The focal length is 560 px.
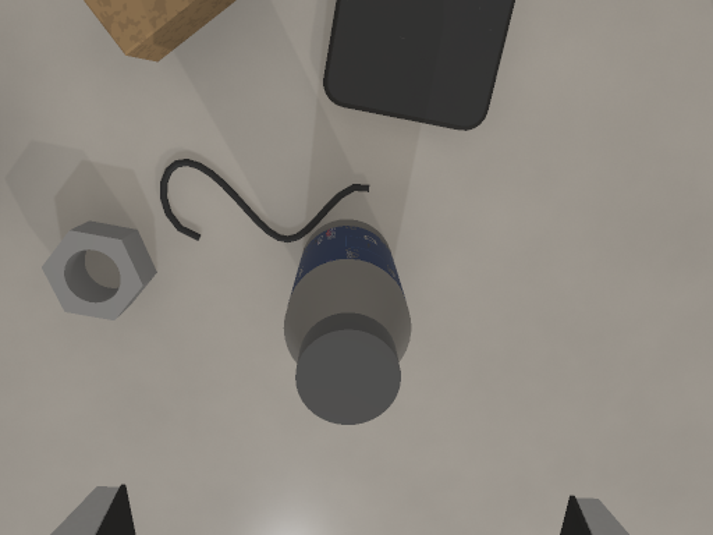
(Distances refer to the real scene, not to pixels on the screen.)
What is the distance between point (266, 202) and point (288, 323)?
0.09m

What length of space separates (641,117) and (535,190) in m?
0.06

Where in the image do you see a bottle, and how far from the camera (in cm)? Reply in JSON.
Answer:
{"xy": [347, 323], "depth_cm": 16.0}

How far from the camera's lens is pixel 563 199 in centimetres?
26.5

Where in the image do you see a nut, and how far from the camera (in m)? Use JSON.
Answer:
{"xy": [80, 282], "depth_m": 0.261}

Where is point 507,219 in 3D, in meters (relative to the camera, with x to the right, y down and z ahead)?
(0.072, -0.023, 0.267)

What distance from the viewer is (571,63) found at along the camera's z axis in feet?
0.81

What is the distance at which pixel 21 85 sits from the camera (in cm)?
24.6

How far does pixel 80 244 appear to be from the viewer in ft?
0.81

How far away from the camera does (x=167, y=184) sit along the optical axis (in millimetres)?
260

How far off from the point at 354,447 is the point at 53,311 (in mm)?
167

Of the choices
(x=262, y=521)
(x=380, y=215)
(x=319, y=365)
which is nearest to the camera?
(x=319, y=365)

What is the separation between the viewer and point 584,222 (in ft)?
0.88

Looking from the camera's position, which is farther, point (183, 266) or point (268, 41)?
point (183, 266)

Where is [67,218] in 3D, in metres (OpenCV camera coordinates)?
(-0.135, -0.023, 0.263)

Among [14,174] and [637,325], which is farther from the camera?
[637,325]

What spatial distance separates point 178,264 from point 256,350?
0.06 m

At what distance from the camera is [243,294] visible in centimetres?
27.5

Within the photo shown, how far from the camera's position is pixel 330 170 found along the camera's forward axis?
25.9 centimetres
